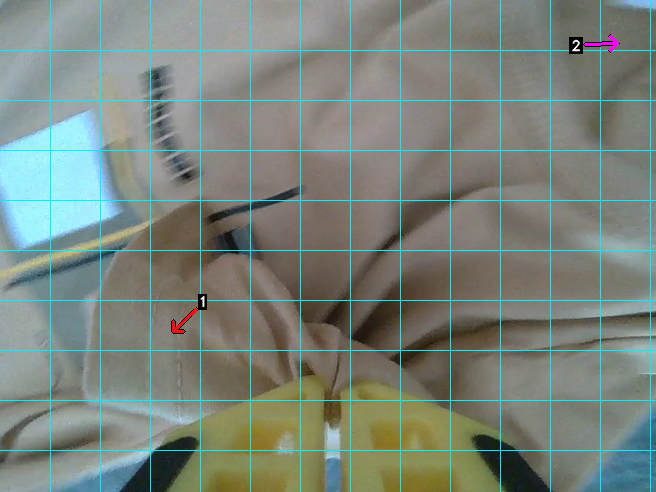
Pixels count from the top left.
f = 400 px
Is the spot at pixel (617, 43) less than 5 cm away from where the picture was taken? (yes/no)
no
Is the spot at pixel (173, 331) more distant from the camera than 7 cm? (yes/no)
yes
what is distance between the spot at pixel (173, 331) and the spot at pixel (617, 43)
14.7 cm
